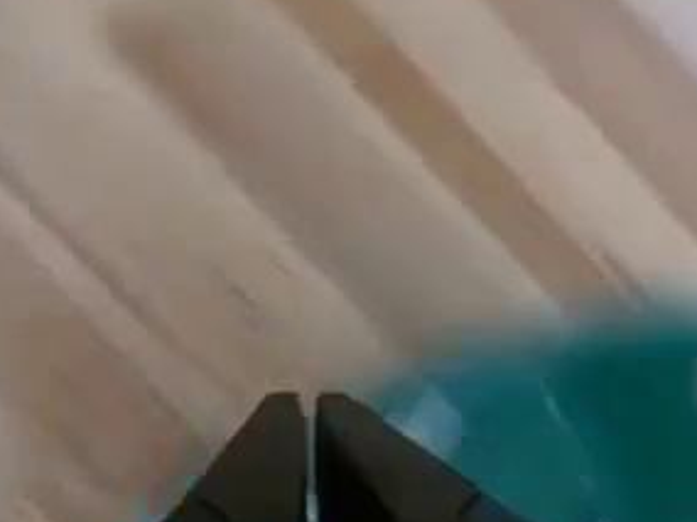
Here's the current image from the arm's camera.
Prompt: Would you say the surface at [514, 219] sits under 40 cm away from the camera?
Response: Yes

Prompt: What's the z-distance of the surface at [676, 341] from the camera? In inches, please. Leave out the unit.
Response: 10.1

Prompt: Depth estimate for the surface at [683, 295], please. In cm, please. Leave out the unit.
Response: 25.7

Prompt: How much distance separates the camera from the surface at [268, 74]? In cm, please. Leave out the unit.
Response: 23.2

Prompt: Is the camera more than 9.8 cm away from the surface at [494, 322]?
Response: Yes

